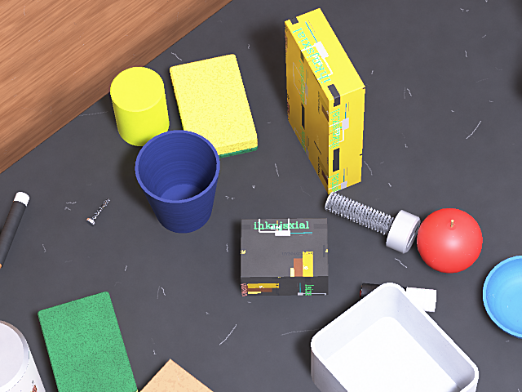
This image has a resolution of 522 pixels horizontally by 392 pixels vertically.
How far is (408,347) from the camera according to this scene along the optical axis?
149.5cm

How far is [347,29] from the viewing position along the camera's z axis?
1680 millimetres

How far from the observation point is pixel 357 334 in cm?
150.0

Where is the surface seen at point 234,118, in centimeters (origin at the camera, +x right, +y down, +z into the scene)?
(-2.6, -7.8, 160.1)

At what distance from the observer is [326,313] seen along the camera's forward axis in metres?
1.52

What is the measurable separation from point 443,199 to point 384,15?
0.23 meters

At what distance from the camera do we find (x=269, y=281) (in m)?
1.50

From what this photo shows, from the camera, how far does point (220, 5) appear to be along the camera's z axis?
220.3 cm

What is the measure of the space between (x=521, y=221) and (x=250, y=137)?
0.909 ft

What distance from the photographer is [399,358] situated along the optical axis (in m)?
1.49

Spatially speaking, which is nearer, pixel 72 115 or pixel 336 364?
pixel 336 364

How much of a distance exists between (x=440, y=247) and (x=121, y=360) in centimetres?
31.2

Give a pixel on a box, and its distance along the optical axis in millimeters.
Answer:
(325, 100), 1450 millimeters

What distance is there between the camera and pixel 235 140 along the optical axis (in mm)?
1588

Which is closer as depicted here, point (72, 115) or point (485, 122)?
point (485, 122)

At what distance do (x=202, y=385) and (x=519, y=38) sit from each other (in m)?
0.51

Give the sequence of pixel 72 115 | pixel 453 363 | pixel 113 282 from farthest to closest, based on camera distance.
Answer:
pixel 72 115 > pixel 113 282 > pixel 453 363

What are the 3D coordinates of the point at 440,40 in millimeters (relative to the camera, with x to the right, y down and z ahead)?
(187, -161, 1670)
